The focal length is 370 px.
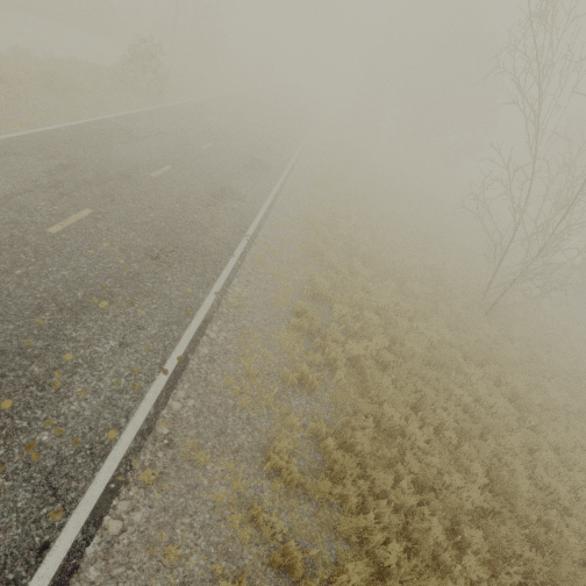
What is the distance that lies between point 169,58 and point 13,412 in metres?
33.4

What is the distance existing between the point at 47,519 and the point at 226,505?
2.20m

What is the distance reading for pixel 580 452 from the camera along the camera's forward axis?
31.7 ft

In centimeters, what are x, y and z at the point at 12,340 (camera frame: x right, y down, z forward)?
(-432, 74, 579)

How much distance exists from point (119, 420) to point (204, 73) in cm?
3436

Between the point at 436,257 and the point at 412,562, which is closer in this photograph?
the point at 412,562

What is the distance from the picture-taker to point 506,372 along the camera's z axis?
463 inches

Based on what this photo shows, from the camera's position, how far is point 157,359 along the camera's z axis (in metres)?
6.70

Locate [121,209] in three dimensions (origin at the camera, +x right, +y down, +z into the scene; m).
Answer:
(-4.53, -2.17, 10.15)

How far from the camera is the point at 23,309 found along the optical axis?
6.33m

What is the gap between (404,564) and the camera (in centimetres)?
540

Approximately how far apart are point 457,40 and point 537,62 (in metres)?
30.2

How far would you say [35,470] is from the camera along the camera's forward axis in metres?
4.52

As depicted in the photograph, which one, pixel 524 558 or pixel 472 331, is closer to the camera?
pixel 524 558

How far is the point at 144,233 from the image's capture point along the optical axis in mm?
9716

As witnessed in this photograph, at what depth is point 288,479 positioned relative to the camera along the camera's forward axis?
19.1ft

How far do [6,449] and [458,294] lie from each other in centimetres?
1541

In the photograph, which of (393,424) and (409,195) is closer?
(393,424)

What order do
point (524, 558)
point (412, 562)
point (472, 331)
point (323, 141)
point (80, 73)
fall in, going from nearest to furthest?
point (412, 562) < point (524, 558) < point (472, 331) < point (80, 73) < point (323, 141)

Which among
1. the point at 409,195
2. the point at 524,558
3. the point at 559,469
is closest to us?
the point at 524,558
